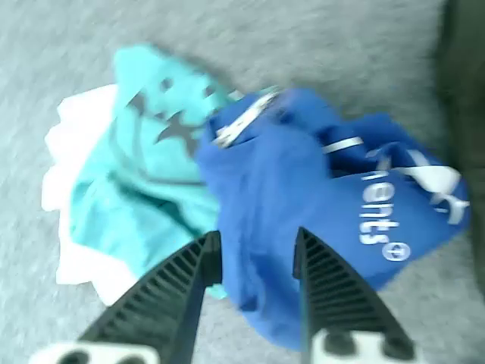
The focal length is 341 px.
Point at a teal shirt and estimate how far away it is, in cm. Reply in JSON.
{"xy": [136, 174], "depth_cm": 25.9}
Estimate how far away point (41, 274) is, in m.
0.360
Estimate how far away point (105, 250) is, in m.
0.276
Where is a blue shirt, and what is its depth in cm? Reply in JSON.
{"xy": [341, 212], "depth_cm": 20.8}
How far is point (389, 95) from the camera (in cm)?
25.9
